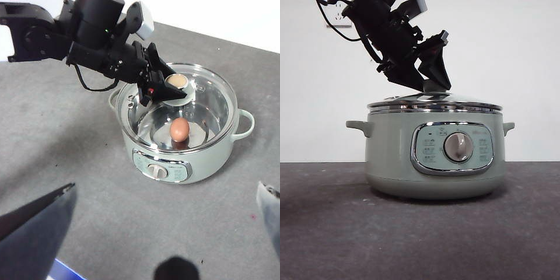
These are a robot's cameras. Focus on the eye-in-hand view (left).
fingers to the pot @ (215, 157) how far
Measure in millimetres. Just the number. 382
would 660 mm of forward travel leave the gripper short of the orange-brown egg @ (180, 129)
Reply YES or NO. NO.
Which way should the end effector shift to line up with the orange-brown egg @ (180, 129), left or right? right
